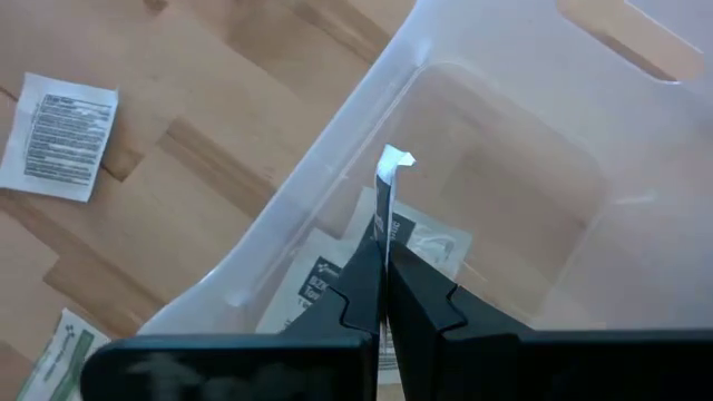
### How far back from the lens is the spot at (36, 361) (centimeters)? Number only.
16.4

### How far back from the lens is the spot at (172, 62) (centimeters)? Number only.
18.4

### How far back from the lens is the spot at (546, 269) (centimeters)? Number only.
17.8

### How far back from the lens is the spot at (525, 212) (centimeters)? Number only.
18.1

### How far back from the lens is the spot at (154, 300) (centimeters)? Number only.
17.0

### How far back from the lens is the spot at (475, 258) (centimeters)? Number only.
17.6

### Estimate how far from the lens the spot at (79, 318) is. Use centimeters. Number only.
16.7

